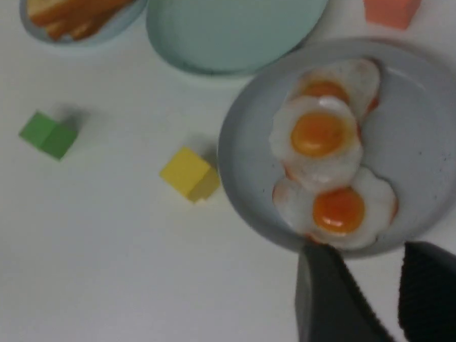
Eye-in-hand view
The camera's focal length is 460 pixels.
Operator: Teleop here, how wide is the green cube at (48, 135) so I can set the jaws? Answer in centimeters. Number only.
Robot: 3.1
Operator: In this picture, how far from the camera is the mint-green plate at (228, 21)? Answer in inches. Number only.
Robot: 18.0
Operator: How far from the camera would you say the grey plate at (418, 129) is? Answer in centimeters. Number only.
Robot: 34.7
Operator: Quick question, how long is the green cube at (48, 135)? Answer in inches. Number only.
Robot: 1.9
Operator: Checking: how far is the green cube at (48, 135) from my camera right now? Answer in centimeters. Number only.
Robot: 45.2
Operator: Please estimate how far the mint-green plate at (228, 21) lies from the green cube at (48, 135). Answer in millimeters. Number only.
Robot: 210
